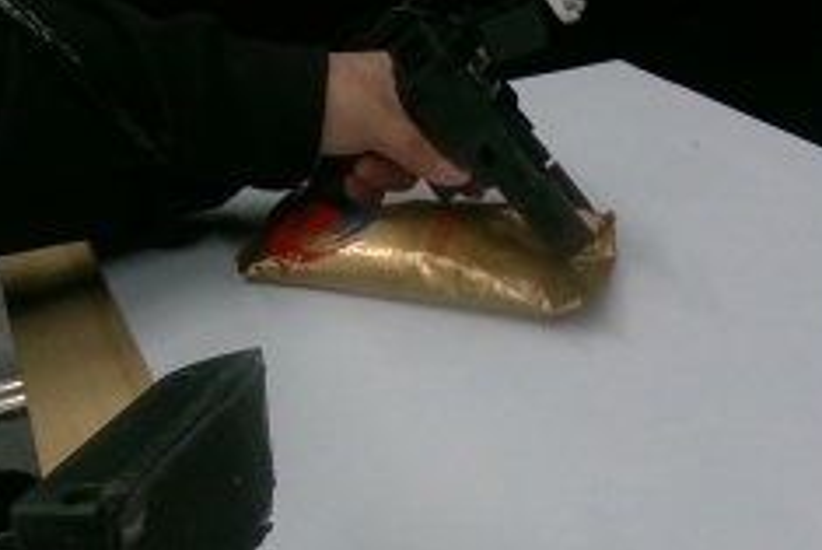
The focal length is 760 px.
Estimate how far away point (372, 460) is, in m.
0.31
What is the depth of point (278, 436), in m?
0.32
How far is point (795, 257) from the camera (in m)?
0.45
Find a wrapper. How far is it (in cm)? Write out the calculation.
Location: (421, 250)
Edges: (254, 238), (610, 268)
Apparent span = sqrt((610 - 254)^2 + (268 - 238)^2) = 357 px
True span ≈ 19.2 cm
Distance from the camera = focal length * true span / apparent span = 760 * 19.2 / 357 = 40.9 cm
